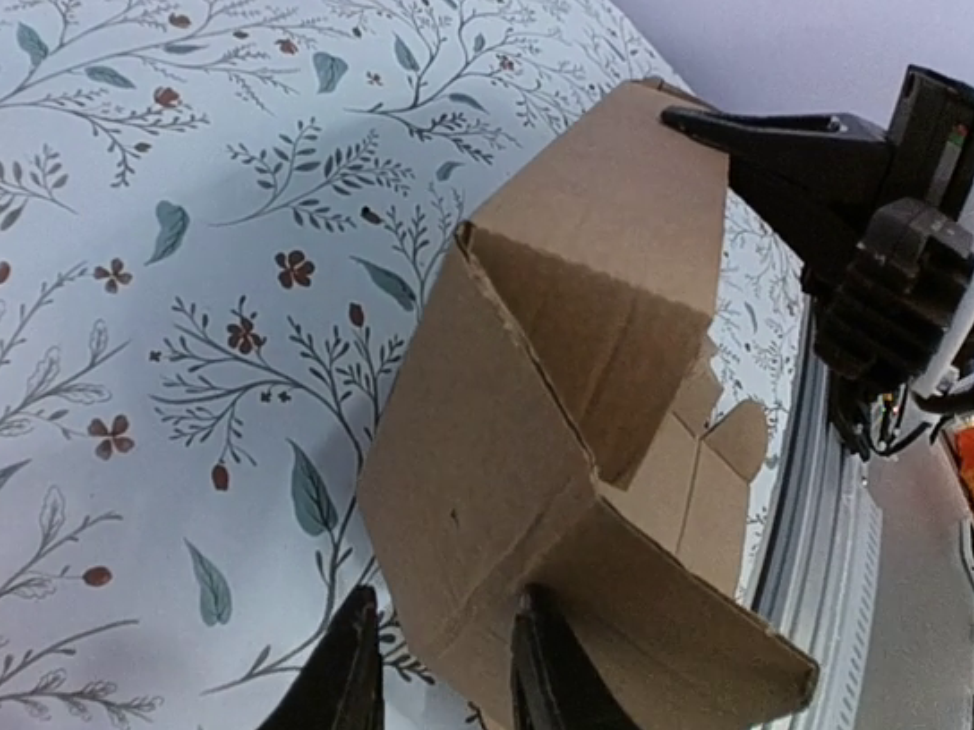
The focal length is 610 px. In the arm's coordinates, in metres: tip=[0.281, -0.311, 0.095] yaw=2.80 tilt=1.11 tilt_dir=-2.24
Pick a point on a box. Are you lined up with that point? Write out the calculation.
Box: at (455, 494)
Where the gripper would land if it went straight down: (274, 622)
Error right in the image ~ 0.006 m
Error up in the image ~ 0.023 m
Image right, in the arm's axes = (cos(yaw), sin(yaw)) = (cos(2.80), sin(2.80)) = (-0.942, 0.335)
Image up, in the arm's axes = (-sin(yaw), cos(yaw)) = (-0.335, -0.942)
Move = error right * image right + error up * image up = 0.006 * (-0.942, 0.335) + 0.023 * (-0.335, -0.942) = (-0.013, -0.020) m
Target = tip + move = (0.281, -0.311) + (-0.013, -0.020) = (0.268, -0.331) m
Length of the move = sqrt((-0.013)**2 + (-0.020)**2) = 0.024 m
Lined up (within 0.02 m)? 0.024 >= 0.02, so no
